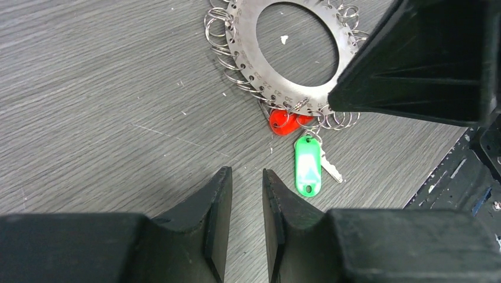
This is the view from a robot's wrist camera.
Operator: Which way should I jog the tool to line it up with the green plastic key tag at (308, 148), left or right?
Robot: For the green plastic key tag at (308, 148), it's right.
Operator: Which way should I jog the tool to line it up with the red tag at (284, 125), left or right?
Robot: For the red tag at (284, 125), it's right.
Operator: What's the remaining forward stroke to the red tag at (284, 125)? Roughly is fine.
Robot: That'd be 6 cm.
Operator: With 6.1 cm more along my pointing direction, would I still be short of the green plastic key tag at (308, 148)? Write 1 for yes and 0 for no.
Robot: 0
